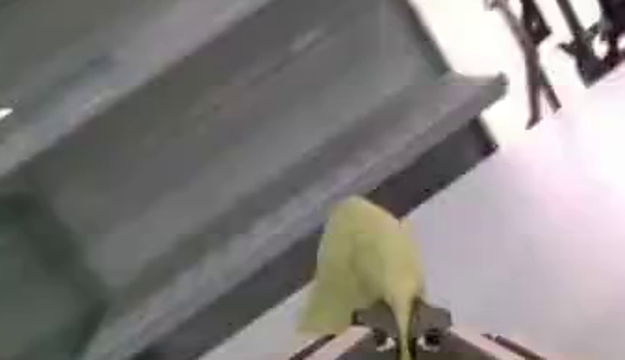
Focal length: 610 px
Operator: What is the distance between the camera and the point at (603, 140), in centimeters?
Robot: 47 centimeters
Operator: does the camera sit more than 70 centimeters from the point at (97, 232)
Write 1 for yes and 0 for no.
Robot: 1
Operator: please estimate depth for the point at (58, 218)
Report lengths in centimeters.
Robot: 136 centimeters
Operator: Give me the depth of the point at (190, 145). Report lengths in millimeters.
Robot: 1373 millimeters
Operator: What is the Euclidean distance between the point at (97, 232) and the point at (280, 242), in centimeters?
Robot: 52 centimeters
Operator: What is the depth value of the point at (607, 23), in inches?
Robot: 43 inches
